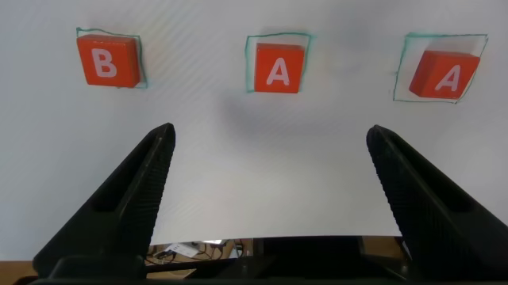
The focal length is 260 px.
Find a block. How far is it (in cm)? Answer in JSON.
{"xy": [445, 70], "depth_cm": 16.7}
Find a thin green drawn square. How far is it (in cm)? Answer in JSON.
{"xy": [413, 35], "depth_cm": 16.9}
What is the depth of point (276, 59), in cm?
16.1
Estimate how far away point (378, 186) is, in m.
0.241
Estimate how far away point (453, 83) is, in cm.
17.2
